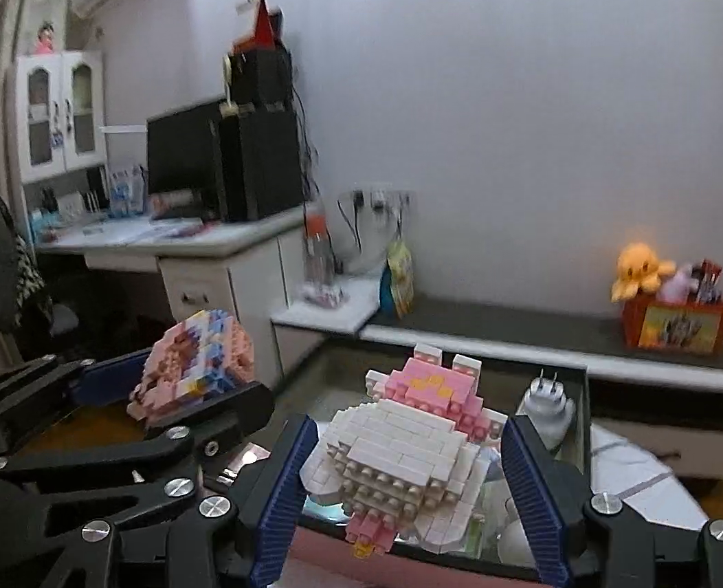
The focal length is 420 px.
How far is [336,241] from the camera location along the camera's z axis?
5.000ft

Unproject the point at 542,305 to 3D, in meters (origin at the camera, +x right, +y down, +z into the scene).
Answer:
(0.587, 0.032, 1.292)

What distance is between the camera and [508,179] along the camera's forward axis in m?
1.208

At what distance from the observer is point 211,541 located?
0.202 ft

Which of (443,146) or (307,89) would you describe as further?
(307,89)

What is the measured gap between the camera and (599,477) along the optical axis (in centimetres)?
28.0

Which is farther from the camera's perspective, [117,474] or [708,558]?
[117,474]

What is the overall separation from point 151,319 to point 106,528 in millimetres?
2557

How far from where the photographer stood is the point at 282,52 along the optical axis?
123.2 centimetres

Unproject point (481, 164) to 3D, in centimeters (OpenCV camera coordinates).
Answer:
(36.2, -40.3, 123.0)

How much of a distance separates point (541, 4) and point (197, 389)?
4.457 ft

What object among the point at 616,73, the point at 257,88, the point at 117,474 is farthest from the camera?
the point at 257,88

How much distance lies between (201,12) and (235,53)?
652mm

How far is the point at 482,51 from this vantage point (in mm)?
1101

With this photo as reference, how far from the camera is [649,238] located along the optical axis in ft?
3.496

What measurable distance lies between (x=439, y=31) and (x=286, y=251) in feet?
2.823

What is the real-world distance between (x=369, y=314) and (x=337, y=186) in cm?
49.5

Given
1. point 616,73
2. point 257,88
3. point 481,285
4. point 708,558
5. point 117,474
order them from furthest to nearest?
point 481,285 → point 257,88 → point 616,73 → point 117,474 → point 708,558

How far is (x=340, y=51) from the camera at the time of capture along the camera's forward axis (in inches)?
50.75

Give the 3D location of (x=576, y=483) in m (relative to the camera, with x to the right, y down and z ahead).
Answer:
(0.044, 0.040, 0.074)

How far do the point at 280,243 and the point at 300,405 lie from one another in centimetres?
98.2

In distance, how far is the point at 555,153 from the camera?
1.117m

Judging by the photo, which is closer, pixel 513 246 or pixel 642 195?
pixel 642 195
